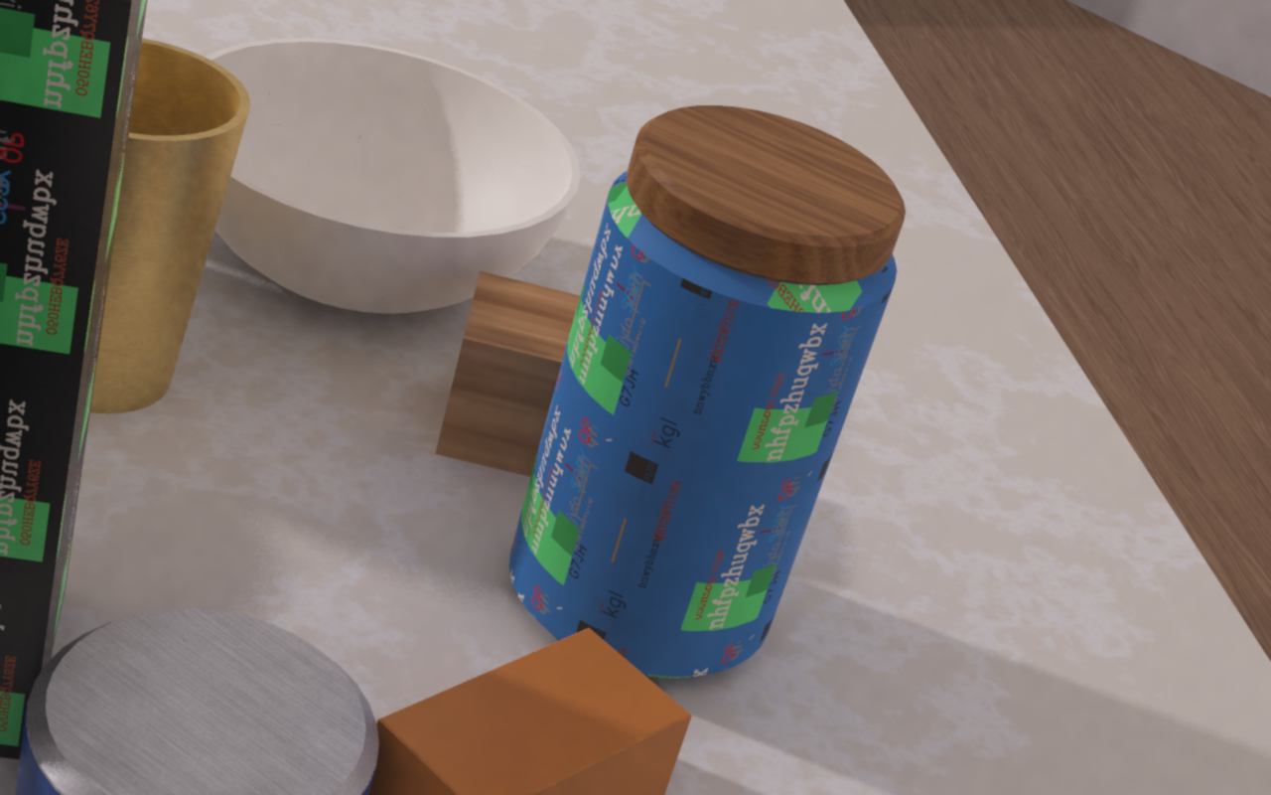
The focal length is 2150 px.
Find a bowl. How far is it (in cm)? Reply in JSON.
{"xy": [386, 172], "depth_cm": 82.5}
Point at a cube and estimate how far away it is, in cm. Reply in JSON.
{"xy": [506, 373], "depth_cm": 68.3}
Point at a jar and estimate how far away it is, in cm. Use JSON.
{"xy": [705, 386], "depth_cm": 57.2}
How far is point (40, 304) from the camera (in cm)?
47.0
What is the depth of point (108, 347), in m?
0.657
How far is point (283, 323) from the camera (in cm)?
74.3
